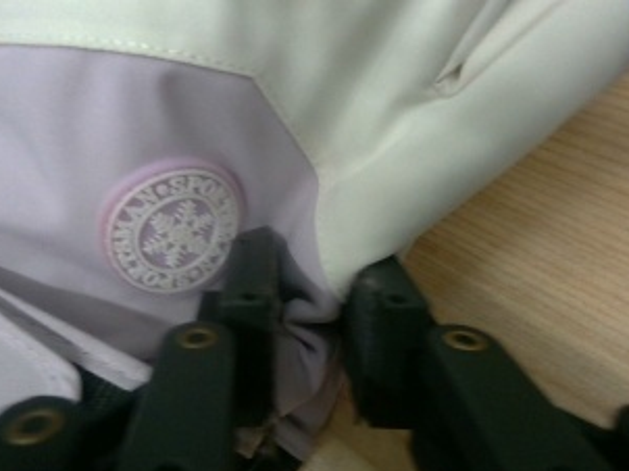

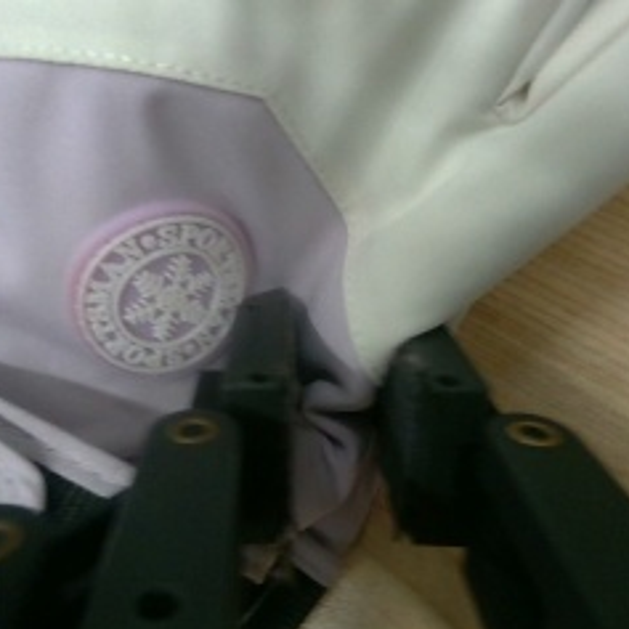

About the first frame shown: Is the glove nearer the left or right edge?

left

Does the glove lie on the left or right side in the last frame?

left

